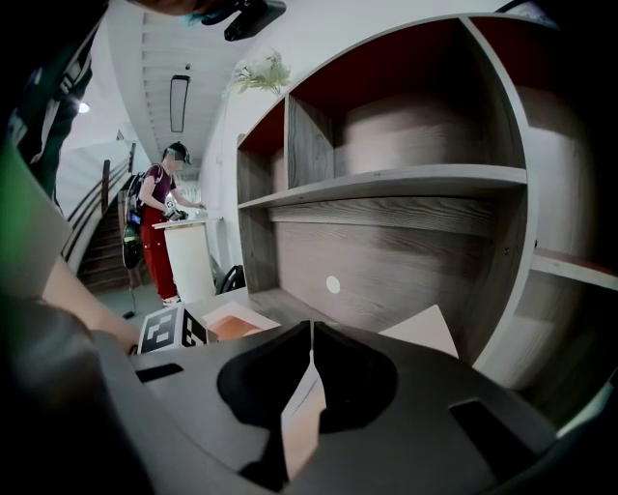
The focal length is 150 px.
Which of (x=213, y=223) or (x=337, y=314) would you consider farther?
(x=213, y=223)

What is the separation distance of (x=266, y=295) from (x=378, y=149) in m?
0.575

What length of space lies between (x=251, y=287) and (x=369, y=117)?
2.136ft

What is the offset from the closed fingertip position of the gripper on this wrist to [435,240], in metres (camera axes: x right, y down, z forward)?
(0.213, -0.067, 0.096)

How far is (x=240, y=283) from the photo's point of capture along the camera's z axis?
676 mm

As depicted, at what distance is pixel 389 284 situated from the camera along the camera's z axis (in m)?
0.276

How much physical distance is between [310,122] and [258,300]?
22.08 inches

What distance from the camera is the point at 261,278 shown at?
1.880 ft

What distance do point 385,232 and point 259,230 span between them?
444 millimetres

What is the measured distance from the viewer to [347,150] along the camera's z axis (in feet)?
0.962

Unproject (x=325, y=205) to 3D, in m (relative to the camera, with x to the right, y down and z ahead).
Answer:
(0.033, -0.103, 0.339)

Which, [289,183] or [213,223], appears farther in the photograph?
[213,223]

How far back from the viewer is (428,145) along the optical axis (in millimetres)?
180

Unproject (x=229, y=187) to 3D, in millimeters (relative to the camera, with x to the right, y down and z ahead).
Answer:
(-663, -496, 1030)

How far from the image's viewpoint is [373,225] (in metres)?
0.281

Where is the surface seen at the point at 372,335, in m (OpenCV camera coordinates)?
(0.036, 0.052, 0.076)

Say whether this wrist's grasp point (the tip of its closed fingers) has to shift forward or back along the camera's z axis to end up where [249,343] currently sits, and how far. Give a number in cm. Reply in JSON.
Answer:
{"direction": "back", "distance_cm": 3.9}

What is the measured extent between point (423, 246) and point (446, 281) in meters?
0.076

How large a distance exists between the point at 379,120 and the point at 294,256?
1.460 feet

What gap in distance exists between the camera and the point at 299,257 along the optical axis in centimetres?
47.4

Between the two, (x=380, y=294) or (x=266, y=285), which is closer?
(x=380, y=294)

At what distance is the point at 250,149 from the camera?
1.459 ft

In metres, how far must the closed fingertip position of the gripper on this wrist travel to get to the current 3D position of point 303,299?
0.413

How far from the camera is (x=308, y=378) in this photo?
0.216 meters

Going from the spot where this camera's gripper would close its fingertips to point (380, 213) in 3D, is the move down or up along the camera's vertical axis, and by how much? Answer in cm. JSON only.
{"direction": "up", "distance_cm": 12.0}

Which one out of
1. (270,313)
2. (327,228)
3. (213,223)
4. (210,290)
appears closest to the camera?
(327,228)

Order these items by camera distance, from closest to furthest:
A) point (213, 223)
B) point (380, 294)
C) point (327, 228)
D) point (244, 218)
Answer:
point (380, 294)
point (327, 228)
point (244, 218)
point (213, 223)
